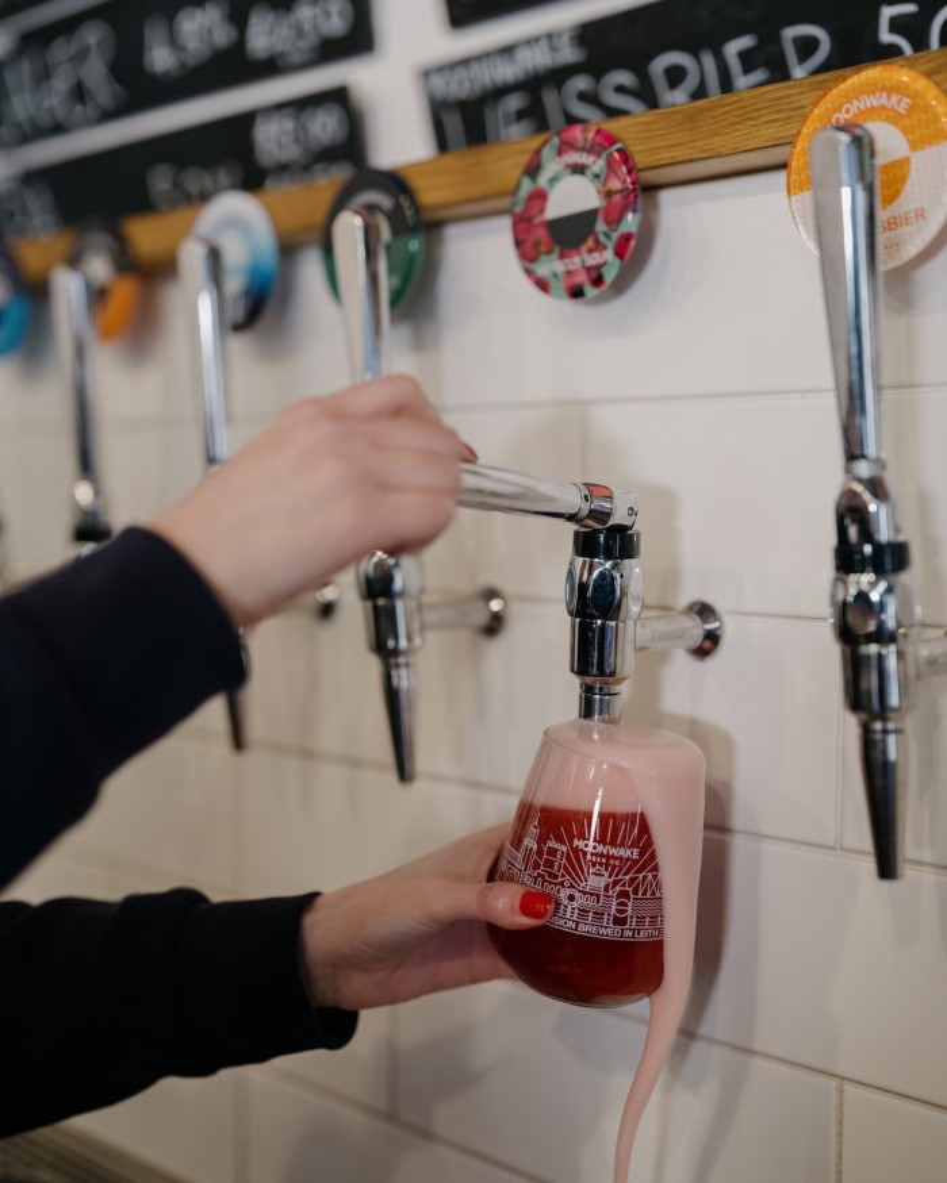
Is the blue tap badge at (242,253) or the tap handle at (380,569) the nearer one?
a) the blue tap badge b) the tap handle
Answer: b
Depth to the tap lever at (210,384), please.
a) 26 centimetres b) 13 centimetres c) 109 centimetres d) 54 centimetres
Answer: c
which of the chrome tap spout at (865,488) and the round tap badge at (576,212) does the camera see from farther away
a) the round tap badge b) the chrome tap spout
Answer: a
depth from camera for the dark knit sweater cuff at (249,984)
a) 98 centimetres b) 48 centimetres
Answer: a
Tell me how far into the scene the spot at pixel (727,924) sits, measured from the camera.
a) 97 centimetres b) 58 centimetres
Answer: a
